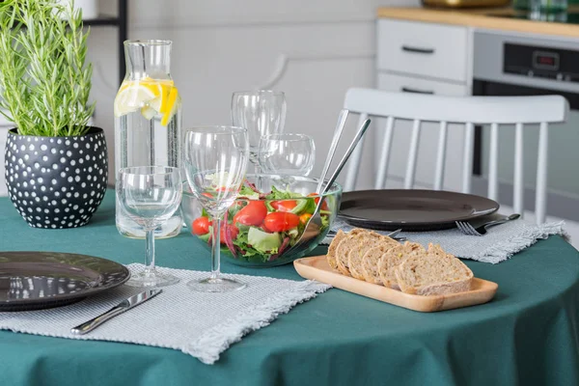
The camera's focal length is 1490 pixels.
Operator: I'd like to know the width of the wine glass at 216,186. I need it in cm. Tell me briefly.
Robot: Best guess: 7 centimeters.
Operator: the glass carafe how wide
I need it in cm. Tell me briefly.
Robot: About 10 centimeters across.
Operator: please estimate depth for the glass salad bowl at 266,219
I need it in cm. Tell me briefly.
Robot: Around 204 centimeters.
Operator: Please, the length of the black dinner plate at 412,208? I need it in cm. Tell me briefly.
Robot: Around 25 centimeters long.
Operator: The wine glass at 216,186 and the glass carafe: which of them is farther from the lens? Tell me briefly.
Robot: The glass carafe is farther.
